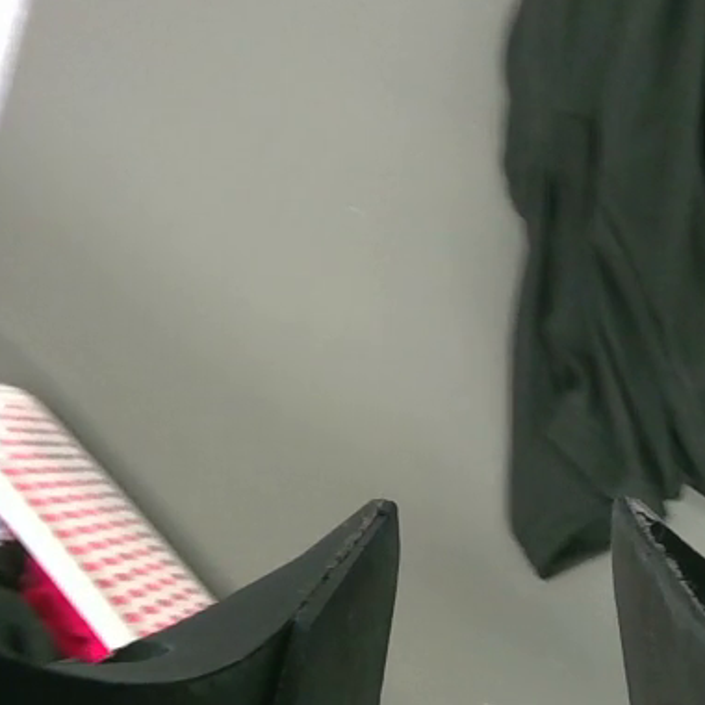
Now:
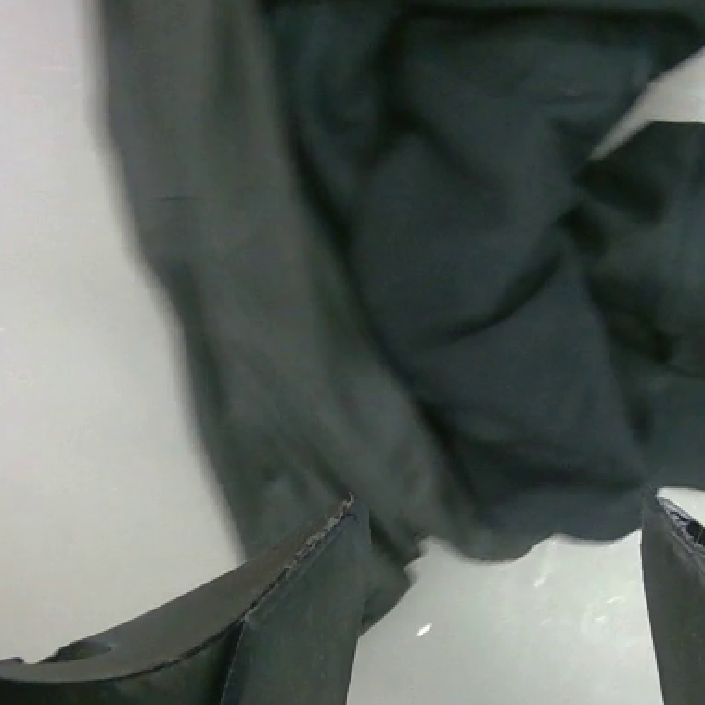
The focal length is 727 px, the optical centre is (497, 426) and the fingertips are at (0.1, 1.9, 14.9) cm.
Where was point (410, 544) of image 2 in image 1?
[677, 483]
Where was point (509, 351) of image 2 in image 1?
out of view
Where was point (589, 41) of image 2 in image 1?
out of view
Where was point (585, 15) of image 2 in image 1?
out of view
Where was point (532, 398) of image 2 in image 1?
out of view
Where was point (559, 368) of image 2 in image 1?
out of view
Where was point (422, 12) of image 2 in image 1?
out of view
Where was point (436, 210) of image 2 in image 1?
out of view
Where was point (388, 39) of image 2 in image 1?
out of view
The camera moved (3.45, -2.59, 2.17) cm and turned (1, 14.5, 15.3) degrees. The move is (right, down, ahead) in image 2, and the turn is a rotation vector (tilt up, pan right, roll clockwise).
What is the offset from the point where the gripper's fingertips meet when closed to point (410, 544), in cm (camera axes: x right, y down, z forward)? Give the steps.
Same point in image 1: (677, 483)
Lens distortion: small
Without the rotation = (677, 483) rotated by (-1, -14.5, -15.3) degrees = (502, 470)
Shift in x = 502 - 410 = 92 px
Pixels from centre = 502 - 497 = 5 px
Depth = (focal length · move right - pixels from centre · move ahead) / shift = (727 · 3.45 - 5 · 2.17) / 92 = (2508.15 - 10.85) / 92 = 2497.3 / 92 = 27.1 cm
Right of the camera = (x - centre x) · depth / focal length = (410 - 497) · 27.1 / 727 = -3.2 cm
Down from the camera = (y - centre y) · depth / focal length = (544 - 426) · 27.1 / 727 = 4.4 cm
From the fingertips = (right, down, depth) - fingertips = (-3.2, 4.4, 27.1) - (0.1, 1.9, 14.9) = (-3.3, 2.5, 12.2) cm
Between the fingers? no
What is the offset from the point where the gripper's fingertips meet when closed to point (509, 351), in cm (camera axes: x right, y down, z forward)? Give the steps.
Same point in image 1: out of view, so can't triangulate
Depth by eye ≈ 20.0 cm
Right of the camera = (x - centre x) · depth / focal length = (509 - 497) · 20.0 / 727 = 0.3 cm
Down from the camera = (y - centre y) · depth / focal length = (351 - 426) · 20.0 / 727 = -2.1 cm
From the fingertips = (right, down, depth) - fingertips = (0.3, -2.1, 20.0) - (0.1, 1.9, 14.9) = (0.2, -4.0, 5.1) cm
Between the fingers? no
